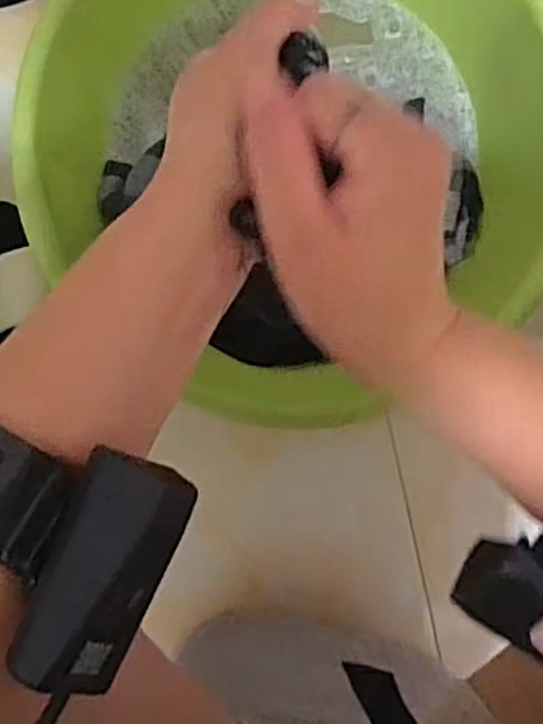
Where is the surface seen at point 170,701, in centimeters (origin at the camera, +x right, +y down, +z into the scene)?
(-5.9, 19.1, 44.9)

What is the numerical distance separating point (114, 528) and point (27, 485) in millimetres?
36

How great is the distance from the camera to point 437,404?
269mm

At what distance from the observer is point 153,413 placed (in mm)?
273

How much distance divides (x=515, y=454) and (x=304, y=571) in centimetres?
58.7

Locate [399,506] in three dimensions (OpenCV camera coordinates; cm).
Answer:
(13.3, 14.5, 80.2)

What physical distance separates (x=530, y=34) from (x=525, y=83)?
47 mm

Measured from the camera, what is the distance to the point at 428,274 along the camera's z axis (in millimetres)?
264

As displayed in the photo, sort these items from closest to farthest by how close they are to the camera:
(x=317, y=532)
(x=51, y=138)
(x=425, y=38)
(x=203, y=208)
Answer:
(x=203, y=208) < (x=51, y=138) < (x=425, y=38) < (x=317, y=532)

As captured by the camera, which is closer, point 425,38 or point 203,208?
point 203,208

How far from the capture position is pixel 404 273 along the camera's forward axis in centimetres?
25.4

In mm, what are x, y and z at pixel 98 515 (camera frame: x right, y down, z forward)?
(-54, 45, 229)

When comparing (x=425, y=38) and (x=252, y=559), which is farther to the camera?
(x=252, y=559)

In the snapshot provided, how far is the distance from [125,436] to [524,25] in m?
0.484

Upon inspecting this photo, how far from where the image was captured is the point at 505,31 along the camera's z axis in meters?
0.582

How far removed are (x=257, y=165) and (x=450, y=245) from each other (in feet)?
1.613

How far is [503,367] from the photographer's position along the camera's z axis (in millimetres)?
269

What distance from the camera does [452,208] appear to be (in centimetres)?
71.4

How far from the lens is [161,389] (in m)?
0.271

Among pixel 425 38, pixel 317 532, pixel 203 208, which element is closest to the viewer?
pixel 203 208

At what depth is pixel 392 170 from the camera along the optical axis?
0.793ft

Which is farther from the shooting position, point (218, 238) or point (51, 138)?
point (51, 138)

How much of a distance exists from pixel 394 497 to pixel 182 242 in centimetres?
60.3
